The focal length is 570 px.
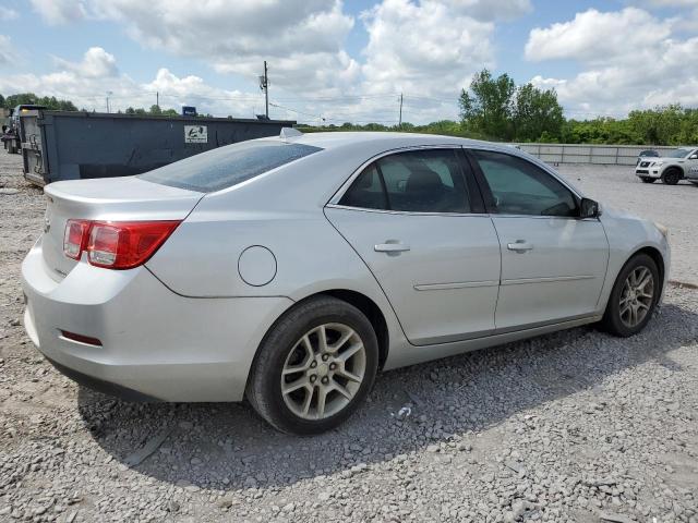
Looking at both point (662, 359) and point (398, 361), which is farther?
point (662, 359)

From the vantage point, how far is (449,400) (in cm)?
347

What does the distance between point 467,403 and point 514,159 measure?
1683 mm

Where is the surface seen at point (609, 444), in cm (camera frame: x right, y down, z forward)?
(137, 96, 302)

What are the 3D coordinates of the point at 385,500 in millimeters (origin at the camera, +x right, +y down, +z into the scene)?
(161, 1057, 2527)

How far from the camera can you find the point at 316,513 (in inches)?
95.7

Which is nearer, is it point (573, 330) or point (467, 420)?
point (467, 420)

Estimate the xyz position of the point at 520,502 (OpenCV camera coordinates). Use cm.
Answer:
(76, 107, 253)

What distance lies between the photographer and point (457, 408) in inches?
133

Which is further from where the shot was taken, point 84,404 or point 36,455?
point 84,404

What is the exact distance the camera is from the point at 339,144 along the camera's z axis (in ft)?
10.6

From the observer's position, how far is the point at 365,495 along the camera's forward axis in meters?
2.56

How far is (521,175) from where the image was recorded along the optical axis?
3945mm

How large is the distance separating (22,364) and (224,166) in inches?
74.3

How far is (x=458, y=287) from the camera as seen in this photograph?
3.37 metres

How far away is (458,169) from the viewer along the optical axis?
3.61 meters

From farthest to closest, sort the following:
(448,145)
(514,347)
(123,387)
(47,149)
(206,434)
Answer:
(47,149) → (514,347) → (448,145) → (206,434) → (123,387)

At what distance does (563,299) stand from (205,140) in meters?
9.16

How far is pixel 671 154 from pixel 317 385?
27.4 meters

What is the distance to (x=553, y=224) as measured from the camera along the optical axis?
3932mm

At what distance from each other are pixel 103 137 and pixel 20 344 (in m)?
7.64

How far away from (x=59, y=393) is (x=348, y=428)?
170 cm

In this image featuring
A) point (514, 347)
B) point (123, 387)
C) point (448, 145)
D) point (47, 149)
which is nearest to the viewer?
point (123, 387)
